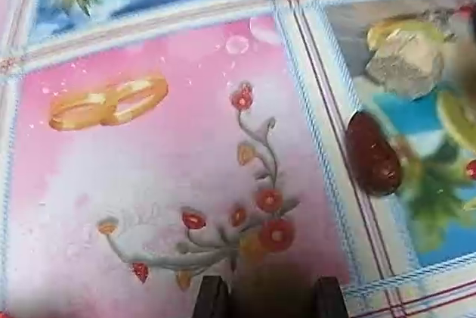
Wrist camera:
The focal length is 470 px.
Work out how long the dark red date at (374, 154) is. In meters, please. 0.03 meters.
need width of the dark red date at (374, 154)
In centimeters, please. 2 centimeters.
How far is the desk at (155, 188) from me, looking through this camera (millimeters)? 168 millimeters.
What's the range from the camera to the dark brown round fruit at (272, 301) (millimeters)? 123 millimeters.
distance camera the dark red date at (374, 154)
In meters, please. 0.16 meters.
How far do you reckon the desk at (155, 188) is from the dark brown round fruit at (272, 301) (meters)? 0.07 meters.
